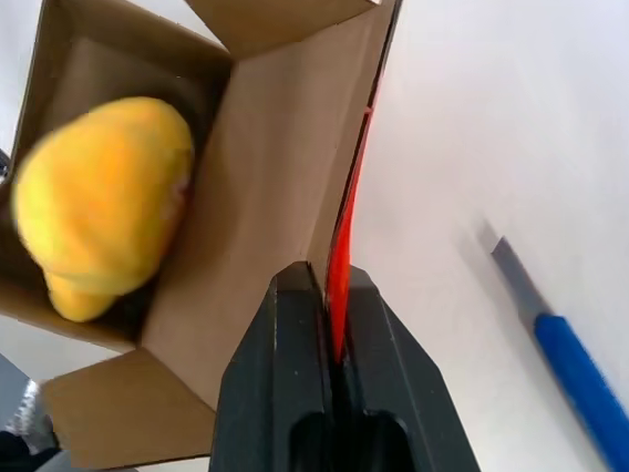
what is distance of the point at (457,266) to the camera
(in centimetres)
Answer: 20.6 cm
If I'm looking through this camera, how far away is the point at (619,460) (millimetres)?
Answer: 160 mm
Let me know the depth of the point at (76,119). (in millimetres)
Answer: 203 mm
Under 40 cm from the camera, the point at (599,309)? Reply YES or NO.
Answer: YES
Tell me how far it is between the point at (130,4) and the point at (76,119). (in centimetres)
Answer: 5.9 cm
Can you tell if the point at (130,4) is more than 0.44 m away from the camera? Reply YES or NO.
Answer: NO
